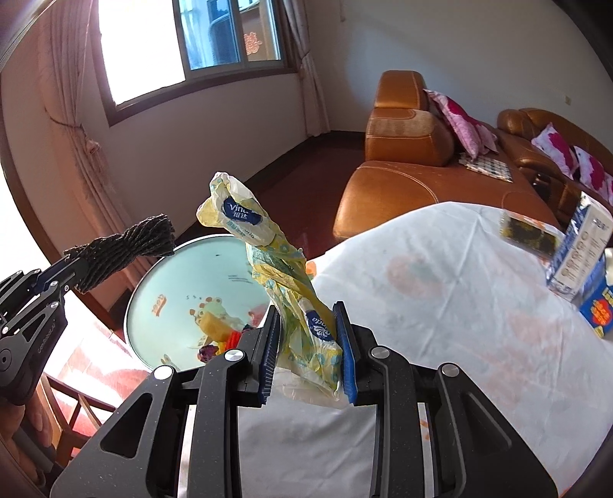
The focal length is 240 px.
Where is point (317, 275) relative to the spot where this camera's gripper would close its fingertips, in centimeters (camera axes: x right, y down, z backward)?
(1.4, -1.2, -11.9)

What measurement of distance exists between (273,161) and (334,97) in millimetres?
1090

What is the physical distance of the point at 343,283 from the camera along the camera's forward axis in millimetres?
230

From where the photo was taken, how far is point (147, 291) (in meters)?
0.292

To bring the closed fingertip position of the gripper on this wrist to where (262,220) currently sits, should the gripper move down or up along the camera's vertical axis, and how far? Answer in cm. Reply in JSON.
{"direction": "up", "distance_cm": 5.3}

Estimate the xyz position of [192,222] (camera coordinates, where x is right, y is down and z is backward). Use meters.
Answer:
(-0.677, -0.179, -1.334)

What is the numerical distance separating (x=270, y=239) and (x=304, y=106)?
246.5 cm

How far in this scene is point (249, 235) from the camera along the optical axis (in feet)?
0.397

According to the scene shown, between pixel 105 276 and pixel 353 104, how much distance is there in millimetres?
2634

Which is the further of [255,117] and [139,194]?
[255,117]

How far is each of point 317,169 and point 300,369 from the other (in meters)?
2.021

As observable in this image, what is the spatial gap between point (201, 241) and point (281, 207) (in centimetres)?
125.9

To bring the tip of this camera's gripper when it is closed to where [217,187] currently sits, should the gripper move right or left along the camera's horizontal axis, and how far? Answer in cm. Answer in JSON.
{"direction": "left", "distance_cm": 4.9}

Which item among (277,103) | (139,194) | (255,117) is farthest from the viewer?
(277,103)

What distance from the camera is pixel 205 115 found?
3.886 feet

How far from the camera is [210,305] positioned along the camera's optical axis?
40.8 centimetres

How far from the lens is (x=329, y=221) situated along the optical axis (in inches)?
54.64

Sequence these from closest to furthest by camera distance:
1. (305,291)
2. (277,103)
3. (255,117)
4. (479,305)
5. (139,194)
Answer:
(305,291), (479,305), (139,194), (255,117), (277,103)

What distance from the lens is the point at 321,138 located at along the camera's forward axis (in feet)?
7.831

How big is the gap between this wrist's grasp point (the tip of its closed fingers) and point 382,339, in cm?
9.2

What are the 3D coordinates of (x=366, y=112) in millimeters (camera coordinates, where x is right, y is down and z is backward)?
(674, -1481, -2154)

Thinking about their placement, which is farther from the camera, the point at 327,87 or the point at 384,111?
the point at 327,87

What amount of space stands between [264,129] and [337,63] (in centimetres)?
119.1

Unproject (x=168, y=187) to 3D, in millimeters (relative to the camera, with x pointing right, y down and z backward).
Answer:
(-736, -352, -1113)

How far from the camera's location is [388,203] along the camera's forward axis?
77.2cm

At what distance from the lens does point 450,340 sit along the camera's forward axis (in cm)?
17.1

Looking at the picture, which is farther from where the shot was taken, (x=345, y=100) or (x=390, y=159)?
(x=345, y=100)
